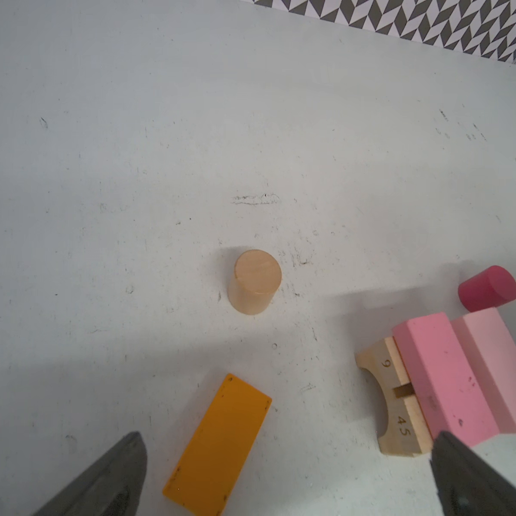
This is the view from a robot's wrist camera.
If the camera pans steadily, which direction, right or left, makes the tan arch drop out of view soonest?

Left

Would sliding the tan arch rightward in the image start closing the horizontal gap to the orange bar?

No

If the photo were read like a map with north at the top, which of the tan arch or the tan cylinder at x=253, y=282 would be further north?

The tan cylinder

